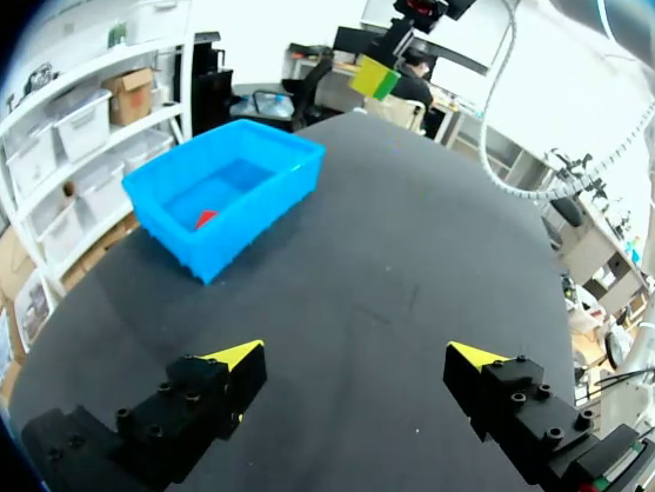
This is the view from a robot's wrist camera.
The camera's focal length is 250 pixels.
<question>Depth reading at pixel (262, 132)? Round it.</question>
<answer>14 inches</answer>
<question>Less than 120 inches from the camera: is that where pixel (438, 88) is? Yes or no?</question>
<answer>Yes</answer>
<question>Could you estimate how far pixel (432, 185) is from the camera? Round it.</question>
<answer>19 inches</answer>
